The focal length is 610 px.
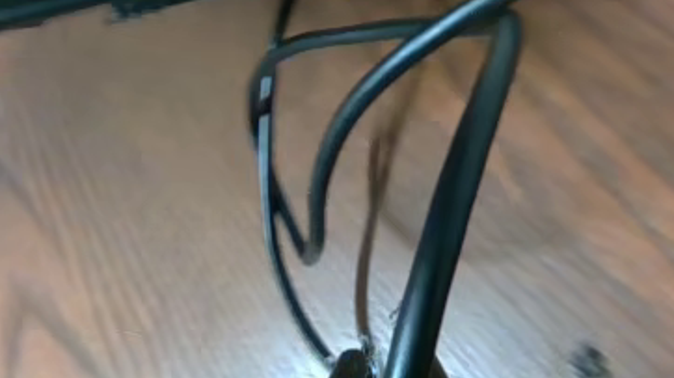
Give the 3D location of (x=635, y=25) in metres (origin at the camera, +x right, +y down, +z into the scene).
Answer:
(0.097, -0.053, 0.190)

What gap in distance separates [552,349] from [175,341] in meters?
0.16

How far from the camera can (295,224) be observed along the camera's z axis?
244 millimetres

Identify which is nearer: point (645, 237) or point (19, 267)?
point (645, 237)

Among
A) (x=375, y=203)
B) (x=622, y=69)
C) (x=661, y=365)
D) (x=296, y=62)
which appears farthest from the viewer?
(x=296, y=62)

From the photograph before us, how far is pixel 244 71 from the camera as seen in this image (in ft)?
0.92

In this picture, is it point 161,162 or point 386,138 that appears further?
point 161,162

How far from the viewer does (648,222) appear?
0.570 ft

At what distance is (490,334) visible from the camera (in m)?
0.19

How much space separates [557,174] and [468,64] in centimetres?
5.4

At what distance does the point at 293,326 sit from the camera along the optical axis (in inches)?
9.15

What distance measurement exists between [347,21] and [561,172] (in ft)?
0.37

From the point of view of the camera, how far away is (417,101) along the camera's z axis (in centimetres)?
22.7

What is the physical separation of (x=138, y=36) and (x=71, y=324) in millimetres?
153

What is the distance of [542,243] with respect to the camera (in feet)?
0.62

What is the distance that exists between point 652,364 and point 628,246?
3.4 cm

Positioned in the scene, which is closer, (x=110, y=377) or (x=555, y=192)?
(x=555, y=192)

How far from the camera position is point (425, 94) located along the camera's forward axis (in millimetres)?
226

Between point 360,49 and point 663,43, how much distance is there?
11.4 centimetres

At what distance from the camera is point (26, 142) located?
14.28 inches

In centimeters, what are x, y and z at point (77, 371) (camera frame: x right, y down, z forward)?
(-12.1, 8.6, 29.2)

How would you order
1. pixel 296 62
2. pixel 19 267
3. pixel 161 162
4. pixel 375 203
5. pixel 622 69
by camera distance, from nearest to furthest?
1. pixel 622 69
2. pixel 375 203
3. pixel 296 62
4. pixel 161 162
5. pixel 19 267

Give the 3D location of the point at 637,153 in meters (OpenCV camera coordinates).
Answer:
(0.093, -0.011, 0.180)
